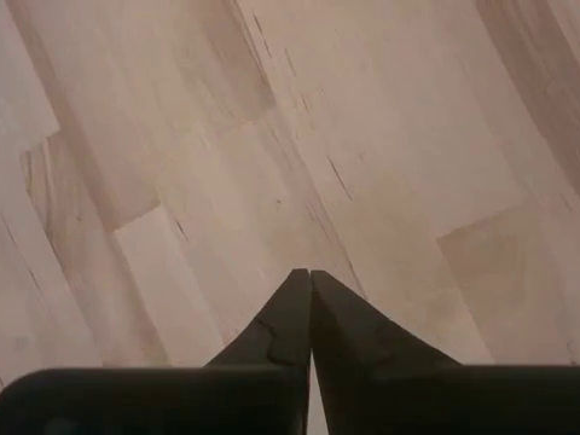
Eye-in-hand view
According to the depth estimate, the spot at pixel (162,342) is 255 millimetres from the camera.
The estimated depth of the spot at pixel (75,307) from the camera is 269 millimetres.
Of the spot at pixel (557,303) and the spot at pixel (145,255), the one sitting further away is the spot at pixel (145,255).
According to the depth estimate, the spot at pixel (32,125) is 264 millimetres from the camera.
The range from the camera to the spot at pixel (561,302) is 202 millimetres.
